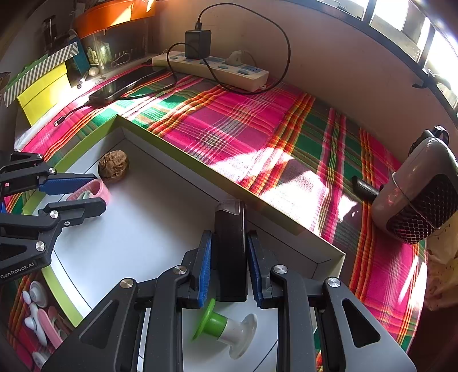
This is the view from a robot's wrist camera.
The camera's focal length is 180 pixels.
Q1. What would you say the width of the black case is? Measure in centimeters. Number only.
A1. 2

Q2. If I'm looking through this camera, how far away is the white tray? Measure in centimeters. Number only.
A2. 13

